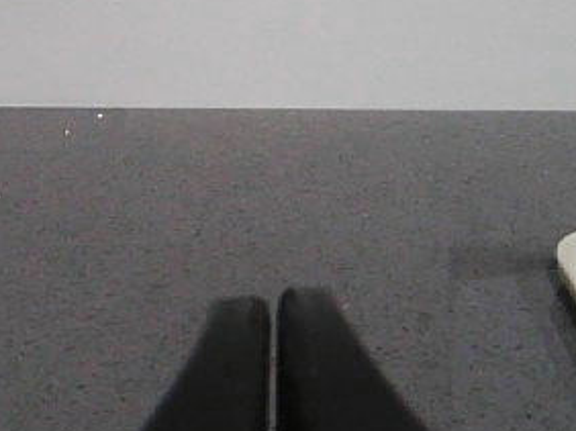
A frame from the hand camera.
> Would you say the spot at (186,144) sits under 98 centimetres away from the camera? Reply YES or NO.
YES
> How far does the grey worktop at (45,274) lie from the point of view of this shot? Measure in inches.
17.3 inches or so.
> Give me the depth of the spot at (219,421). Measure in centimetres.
I'd estimate 8.7 centimetres.
